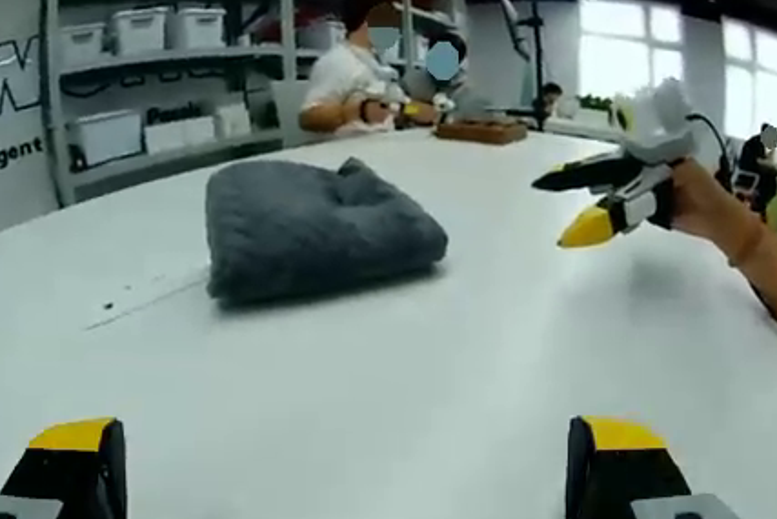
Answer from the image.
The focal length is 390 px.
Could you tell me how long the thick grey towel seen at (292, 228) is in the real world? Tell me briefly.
Probably 0.19 m.

